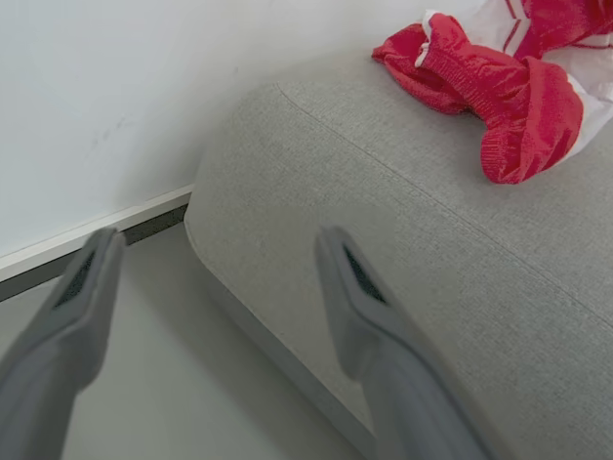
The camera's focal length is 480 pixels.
> What depth does the camera see pixel <146, 7> at? I need it in millimeters.
about 440 millimetres
> What depth does the camera see pixel <145, 131> at? I need it in millimeters.
about 553 millimetres
> What depth does the camera see pixel <199, 190> at? I need it in millimeters.
about 536 millimetres
> What depth does the camera see pixel <252, 400> at? I need it in millimeters.
about 576 millimetres
> What depth does the camera see pixel <250, 397> at? I need it in millimeters.
about 578 millimetres
> What depth does the camera see pixel <207, 368> at? I need it in millimeters.
about 584 millimetres
> How far off is pixel <158, 138> from whoever took this picture? I need it in millimeters.
about 582 millimetres
> I need the actual distance from pixel <252, 400> to pixel <146, 7>, not the on-screen one. I need it in millimeters.
about 455 millimetres
